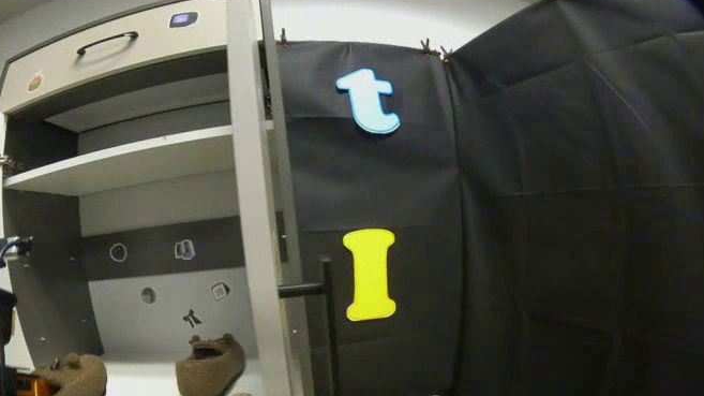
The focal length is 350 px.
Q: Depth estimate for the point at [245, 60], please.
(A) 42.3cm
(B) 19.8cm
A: (B)
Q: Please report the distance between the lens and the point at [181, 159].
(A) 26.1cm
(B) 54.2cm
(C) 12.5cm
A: (B)
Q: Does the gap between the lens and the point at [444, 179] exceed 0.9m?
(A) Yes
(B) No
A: (A)
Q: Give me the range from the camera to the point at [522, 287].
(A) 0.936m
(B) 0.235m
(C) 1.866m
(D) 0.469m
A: (A)
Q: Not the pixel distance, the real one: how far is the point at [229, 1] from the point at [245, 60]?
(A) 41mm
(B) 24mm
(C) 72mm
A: (C)
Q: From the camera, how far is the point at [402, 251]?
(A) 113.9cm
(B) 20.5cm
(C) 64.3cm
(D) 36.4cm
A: (A)
